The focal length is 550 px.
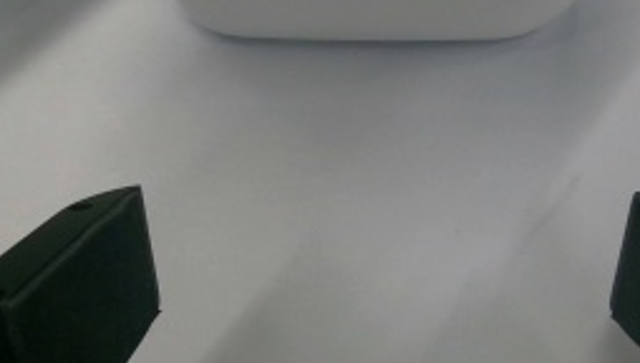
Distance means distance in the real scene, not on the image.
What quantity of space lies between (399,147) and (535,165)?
1.33 inches

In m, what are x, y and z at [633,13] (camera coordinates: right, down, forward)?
(0.087, -0.046, 0.150)

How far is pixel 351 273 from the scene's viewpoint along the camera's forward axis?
0.126 metres

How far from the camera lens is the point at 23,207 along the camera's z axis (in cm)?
14.9

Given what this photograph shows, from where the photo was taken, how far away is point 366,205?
134 millimetres

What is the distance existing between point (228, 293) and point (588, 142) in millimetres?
95

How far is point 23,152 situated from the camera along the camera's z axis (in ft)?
0.521

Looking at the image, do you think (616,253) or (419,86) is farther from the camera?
(419,86)

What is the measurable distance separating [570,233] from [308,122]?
0.072 meters

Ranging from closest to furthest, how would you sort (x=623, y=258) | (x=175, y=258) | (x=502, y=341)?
(x=623, y=258)
(x=502, y=341)
(x=175, y=258)

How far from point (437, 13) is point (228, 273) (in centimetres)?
8.5

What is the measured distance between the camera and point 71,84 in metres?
0.169

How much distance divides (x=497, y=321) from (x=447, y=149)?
45mm

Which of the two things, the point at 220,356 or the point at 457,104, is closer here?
the point at 220,356

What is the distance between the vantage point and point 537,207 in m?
0.127

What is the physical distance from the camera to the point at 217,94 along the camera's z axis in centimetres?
15.8

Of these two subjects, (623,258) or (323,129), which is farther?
(323,129)

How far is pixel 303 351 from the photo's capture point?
118 mm

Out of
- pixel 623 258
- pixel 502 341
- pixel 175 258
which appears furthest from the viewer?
pixel 175 258

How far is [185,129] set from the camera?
15.4 cm

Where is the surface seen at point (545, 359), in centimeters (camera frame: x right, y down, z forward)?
(4.7, 3.7, 10.9)

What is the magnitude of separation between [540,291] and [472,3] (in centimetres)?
7.3

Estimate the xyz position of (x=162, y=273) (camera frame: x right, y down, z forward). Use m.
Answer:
(-0.038, 0.023, 0.134)
